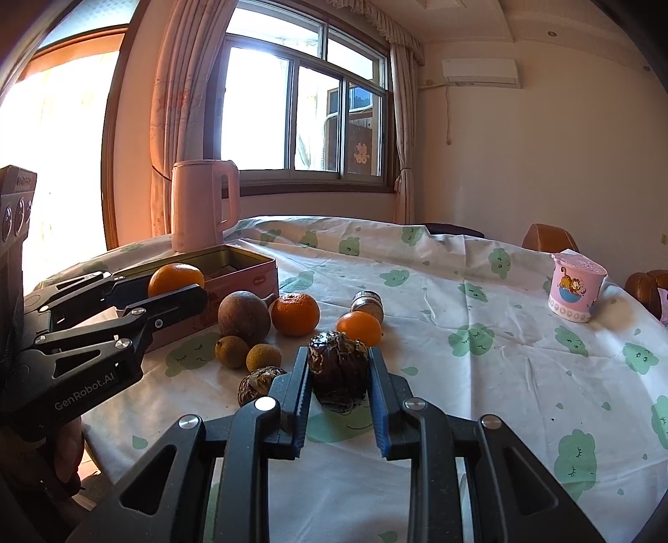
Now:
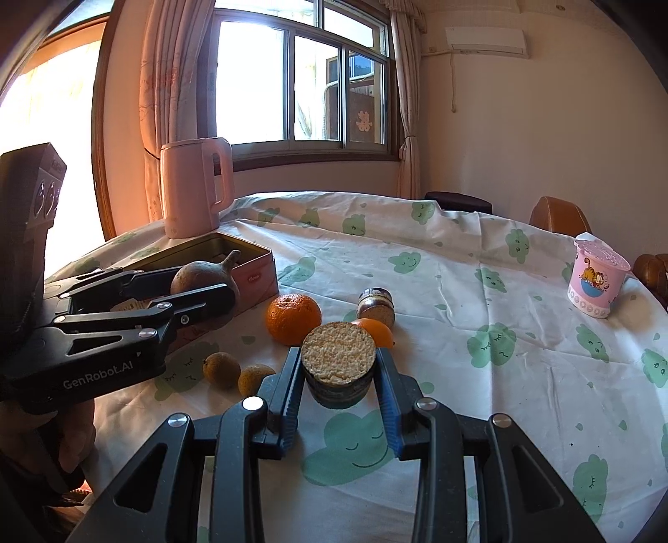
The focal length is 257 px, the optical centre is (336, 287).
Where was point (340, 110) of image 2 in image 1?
[338, 142]
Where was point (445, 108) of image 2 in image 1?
[440, 140]
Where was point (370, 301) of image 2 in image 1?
[361, 301]
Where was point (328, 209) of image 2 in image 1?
[326, 231]
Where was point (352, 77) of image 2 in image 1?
[351, 109]
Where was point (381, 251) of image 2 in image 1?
[373, 269]
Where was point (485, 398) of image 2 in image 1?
[465, 378]
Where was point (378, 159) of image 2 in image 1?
[374, 191]
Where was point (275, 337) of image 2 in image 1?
[279, 328]
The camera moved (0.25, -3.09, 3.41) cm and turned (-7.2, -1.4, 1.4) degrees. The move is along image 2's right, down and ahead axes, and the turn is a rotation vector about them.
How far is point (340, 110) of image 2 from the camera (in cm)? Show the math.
Match in image 1: (338, 142)
Lens distortion: too large to triangulate
Depth ~ 161.7 cm
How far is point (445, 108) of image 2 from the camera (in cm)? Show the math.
Match in image 1: (440, 140)
Lens distortion: too large to triangulate
Depth ~ 188.3 cm
